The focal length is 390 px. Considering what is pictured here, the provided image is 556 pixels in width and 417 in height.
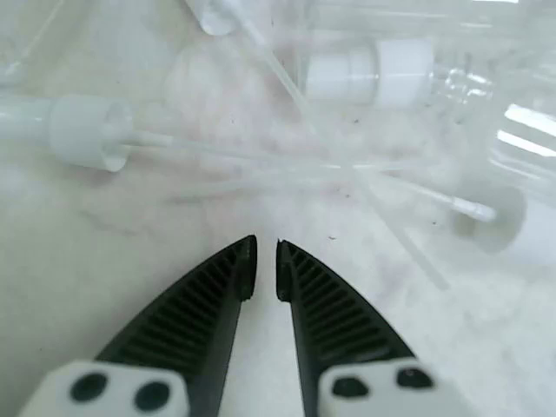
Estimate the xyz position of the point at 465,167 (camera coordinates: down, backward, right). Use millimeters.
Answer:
(-16, -153, 70)

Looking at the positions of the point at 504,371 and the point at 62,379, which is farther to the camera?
the point at 504,371

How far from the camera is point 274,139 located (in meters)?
0.15

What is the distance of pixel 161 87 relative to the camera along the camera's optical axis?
0.15 metres

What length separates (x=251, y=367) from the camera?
14.2 cm

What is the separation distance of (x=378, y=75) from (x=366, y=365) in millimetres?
103

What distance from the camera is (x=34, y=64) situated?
0.15m

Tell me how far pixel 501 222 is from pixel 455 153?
0.03 m

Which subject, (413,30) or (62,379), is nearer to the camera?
(62,379)

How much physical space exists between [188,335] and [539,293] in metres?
0.13

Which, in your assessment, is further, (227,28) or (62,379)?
(227,28)

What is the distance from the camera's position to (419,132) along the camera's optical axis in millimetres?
152

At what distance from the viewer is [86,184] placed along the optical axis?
14.4 centimetres

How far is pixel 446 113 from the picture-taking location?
154mm

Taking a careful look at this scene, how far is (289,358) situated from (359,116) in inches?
3.71

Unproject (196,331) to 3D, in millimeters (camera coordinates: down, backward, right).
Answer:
(29, -92, -21)

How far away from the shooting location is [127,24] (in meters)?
0.15

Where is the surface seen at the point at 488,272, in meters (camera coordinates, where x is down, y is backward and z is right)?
(0.024, -0.149, 0.077)

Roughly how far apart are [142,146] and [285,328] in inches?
3.41

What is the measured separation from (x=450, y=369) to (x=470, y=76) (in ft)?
0.37

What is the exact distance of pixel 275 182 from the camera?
14.6cm
